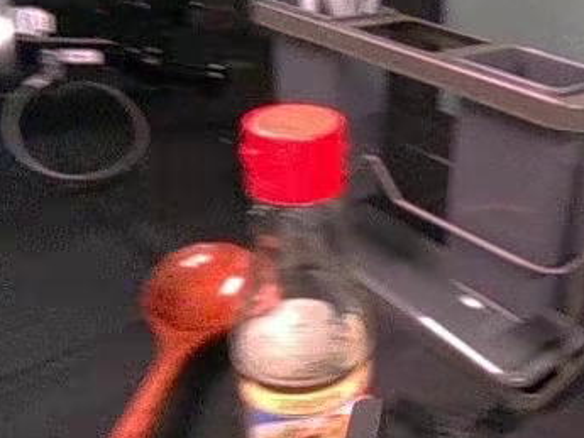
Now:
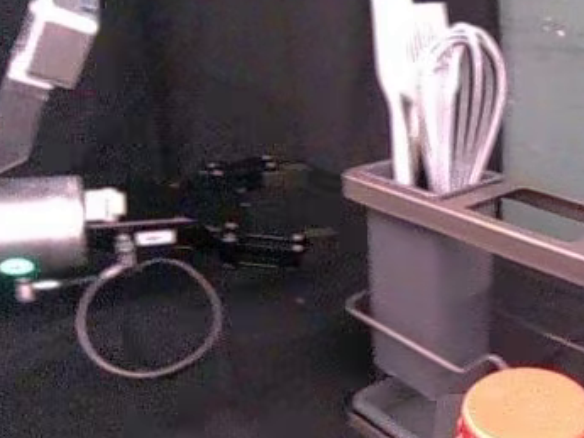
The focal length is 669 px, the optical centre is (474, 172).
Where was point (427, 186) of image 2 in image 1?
[326, 12]
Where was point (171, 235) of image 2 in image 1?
[96, 56]
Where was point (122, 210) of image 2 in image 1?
[52, 29]
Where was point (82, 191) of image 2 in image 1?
[12, 8]
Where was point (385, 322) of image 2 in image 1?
hidden
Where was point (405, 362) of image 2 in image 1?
hidden
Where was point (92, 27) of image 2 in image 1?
out of view
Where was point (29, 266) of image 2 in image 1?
out of view
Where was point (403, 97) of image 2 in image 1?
out of view
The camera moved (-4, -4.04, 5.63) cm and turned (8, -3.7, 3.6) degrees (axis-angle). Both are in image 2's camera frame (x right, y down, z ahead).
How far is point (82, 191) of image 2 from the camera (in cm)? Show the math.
Same point in image 1: (12, 8)
Lens distortion: too large to triangulate
Depth ≈ 39.8 cm
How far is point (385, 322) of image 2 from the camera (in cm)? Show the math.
Same point in image 1: hidden, so can't triangulate
Depth ≈ 37.5 cm
